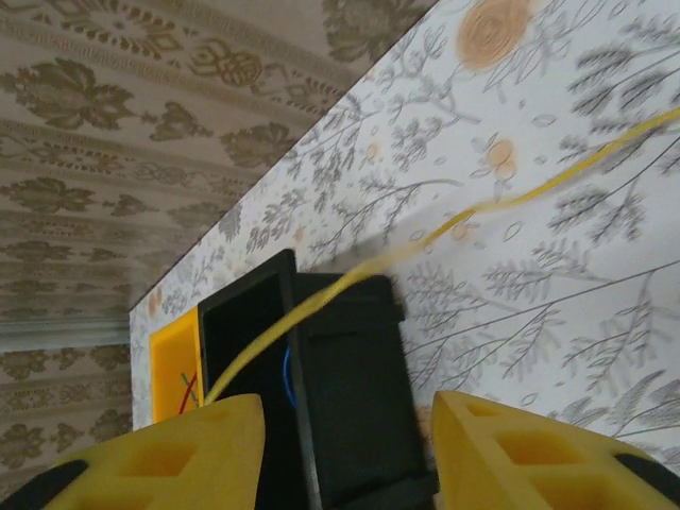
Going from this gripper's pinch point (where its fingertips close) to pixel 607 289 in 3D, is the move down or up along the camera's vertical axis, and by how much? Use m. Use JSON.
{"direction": "up", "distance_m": 0.022}

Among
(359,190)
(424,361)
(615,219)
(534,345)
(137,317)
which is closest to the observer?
(615,219)

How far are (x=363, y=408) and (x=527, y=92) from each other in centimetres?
17.0

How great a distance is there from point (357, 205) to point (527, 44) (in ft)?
0.44

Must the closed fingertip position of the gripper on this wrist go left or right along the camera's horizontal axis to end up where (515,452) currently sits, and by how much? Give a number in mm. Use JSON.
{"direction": "right", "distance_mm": 29}

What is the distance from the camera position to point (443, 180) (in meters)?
0.23

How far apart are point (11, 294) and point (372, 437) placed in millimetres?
611

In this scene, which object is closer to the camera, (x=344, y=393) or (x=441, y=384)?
(x=344, y=393)

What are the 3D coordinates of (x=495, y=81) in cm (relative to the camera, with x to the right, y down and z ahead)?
(7.6, -8.6, 20.5)

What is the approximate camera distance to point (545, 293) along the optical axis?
18.1 cm

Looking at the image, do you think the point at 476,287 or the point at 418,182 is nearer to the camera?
the point at 476,287

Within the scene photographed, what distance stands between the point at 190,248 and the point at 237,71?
31.2 centimetres

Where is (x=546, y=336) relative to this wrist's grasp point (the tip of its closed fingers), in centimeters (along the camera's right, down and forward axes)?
(8.7, 0.0, 8.6)

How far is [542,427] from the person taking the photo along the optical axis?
72 millimetres

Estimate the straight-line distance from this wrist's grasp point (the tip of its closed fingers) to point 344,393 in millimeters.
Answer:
112

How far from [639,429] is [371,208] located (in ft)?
0.58

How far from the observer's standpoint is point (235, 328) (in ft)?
0.94

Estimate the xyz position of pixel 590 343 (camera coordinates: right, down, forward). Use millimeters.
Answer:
(100, 36, 166)

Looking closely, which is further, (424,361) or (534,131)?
(424,361)

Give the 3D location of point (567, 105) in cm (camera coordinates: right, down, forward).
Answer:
(9.7, -6.4, 17.7)

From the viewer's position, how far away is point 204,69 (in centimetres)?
25.7

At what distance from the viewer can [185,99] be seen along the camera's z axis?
0.911 feet

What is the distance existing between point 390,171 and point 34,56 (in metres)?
0.21

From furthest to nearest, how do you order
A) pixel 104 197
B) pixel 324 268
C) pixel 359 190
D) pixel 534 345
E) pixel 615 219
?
1. pixel 104 197
2. pixel 324 268
3. pixel 359 190
4. pixel 534 345
5. pixel 615 219

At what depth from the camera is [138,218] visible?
16.86 inches

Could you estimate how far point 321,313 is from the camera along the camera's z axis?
0.20 meters

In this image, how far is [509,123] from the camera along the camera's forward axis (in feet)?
0.65
